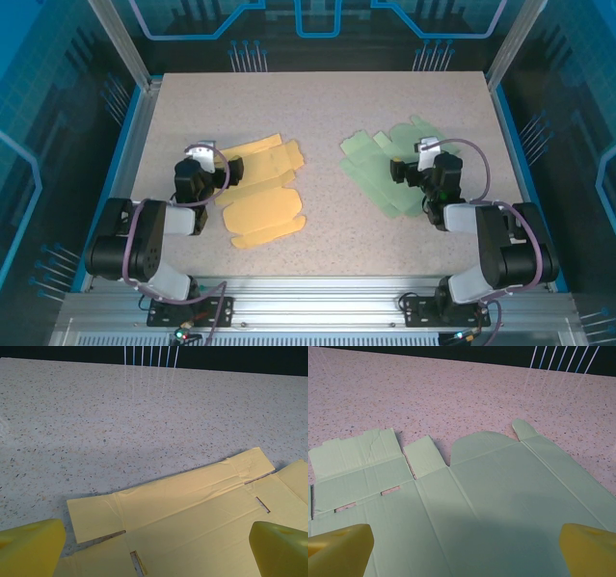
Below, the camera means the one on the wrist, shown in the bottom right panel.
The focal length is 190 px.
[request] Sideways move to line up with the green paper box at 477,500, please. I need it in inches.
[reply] It's 0.5 inches right.
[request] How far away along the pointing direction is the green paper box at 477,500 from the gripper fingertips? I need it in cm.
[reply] 9.0 centimetres forward.
